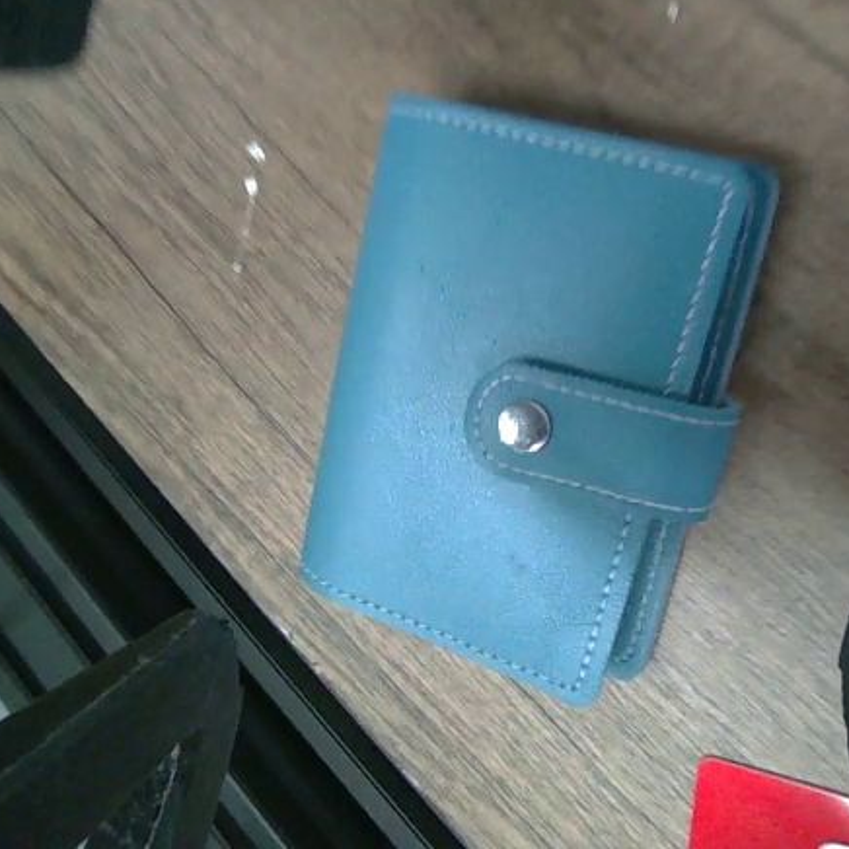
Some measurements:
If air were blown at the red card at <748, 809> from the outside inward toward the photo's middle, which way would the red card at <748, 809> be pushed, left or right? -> left
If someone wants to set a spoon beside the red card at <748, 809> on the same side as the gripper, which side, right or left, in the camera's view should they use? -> left
